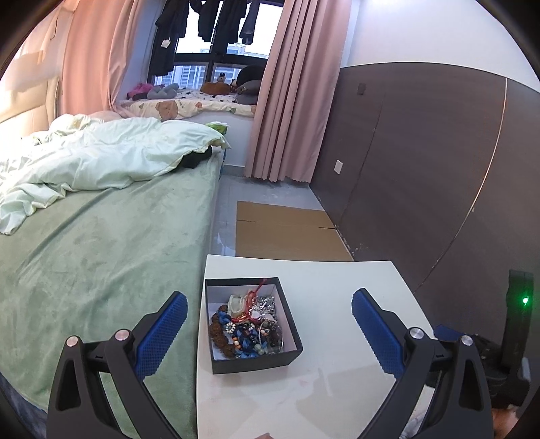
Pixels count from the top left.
the surface at (338, 396) to the surface at (239, 151) dist: 179 cm
the surface at (304, 327) depth (from camera): 30 cm
farther one between the surface at (266, 165) and the surface at (136, 184): The surface at (266, 165)
sensor-to-surface at (321, 171) distance: 170 cm
which nearer the surface at (239, 151) vs the surface at (289, 338): The surface at (289, 338)
the surface at (338, 396) distance from viewpoint: 21 cm
est. distance the surface at (321, 171) to the surface at (266, 165): 48 cm
